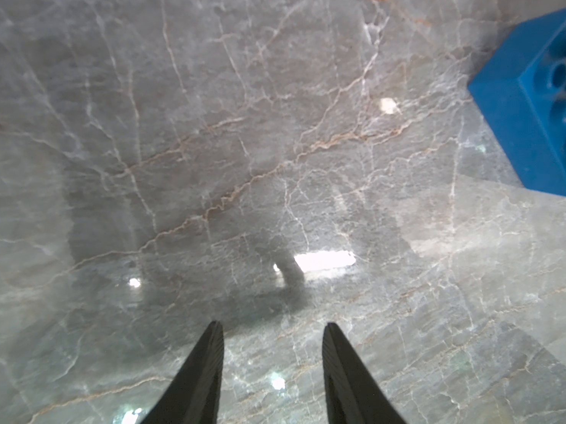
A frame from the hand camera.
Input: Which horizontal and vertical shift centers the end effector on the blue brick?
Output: 0.090 metres right, 0.079 metres up
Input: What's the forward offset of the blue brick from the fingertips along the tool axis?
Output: roughly 0.033 metres
